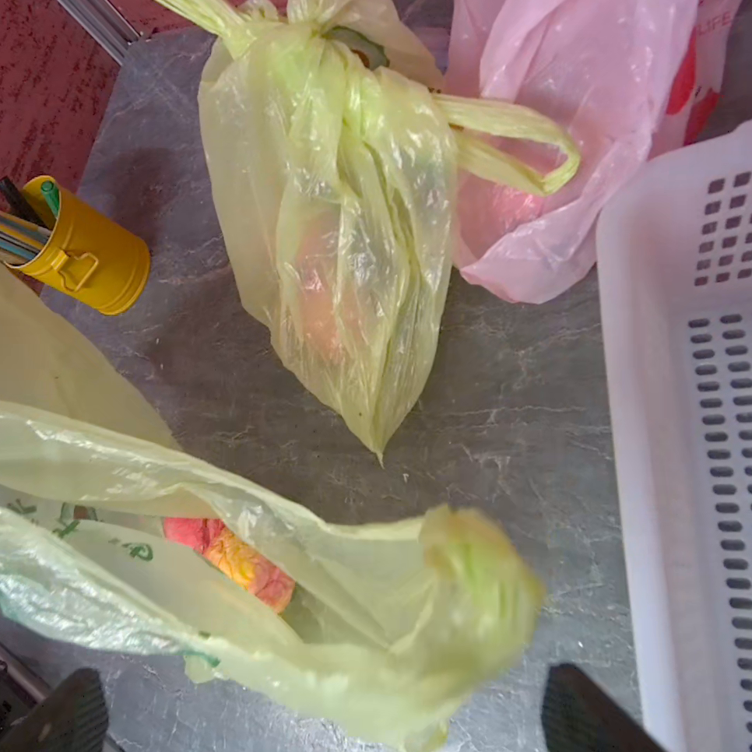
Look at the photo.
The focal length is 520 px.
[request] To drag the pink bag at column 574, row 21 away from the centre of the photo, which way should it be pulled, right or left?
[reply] right
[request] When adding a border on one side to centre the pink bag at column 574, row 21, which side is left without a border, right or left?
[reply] left
